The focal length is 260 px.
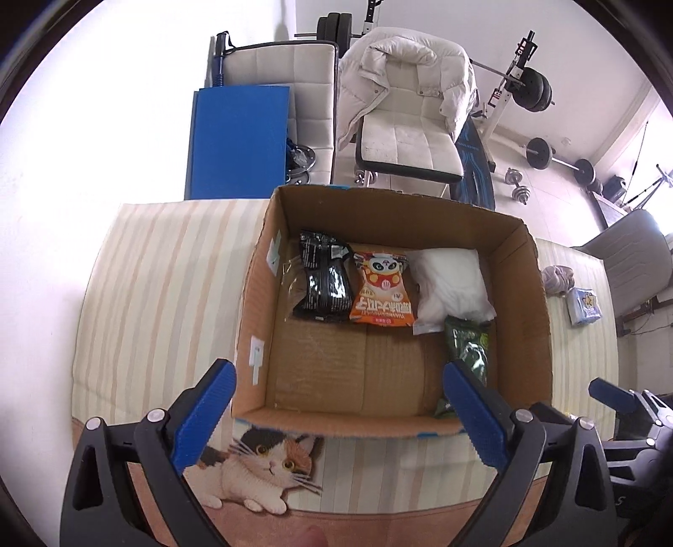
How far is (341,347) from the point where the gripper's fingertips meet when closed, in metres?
0.223

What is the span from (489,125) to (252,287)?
214.6 centimetres

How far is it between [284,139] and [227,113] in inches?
8.61

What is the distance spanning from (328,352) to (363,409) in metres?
0.093

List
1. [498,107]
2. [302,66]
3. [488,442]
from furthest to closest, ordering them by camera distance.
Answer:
1. [498,107]
2. [302,66]
3. [488,442]

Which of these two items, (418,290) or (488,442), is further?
(418,290)

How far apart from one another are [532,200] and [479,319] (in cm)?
185.3

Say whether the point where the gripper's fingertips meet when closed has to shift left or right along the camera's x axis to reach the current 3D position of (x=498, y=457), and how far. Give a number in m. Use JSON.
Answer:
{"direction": "right", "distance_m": 0.051}

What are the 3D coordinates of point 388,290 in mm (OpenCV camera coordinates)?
(68, 7, 343)

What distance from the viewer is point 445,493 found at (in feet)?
0.907

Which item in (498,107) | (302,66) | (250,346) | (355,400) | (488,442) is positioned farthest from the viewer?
(498,107)

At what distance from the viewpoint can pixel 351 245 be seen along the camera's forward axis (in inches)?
15.69

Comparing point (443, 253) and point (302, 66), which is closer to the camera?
point (443, 253)

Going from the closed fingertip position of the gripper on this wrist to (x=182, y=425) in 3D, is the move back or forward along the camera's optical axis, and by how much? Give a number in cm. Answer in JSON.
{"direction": "back", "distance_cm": 6.7}

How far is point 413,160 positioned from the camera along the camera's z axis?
0.902 metres

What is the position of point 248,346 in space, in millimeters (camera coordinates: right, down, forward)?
(-98, 67, 263)

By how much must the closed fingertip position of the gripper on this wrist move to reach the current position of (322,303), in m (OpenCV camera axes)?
(-0.021, -0.011, 0.209)

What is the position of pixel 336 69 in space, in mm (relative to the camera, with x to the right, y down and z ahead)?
(-8, -726, 637)

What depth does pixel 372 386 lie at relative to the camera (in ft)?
1.082

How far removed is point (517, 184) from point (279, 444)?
2015mm

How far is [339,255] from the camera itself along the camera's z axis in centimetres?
36.2

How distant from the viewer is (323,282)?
345 mm

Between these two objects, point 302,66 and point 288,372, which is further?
point 302,66

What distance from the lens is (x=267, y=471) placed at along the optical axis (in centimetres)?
28.5

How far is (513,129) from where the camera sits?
166.3 centimetres

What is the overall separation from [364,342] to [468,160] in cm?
149.6

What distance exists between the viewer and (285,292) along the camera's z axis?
0.369m
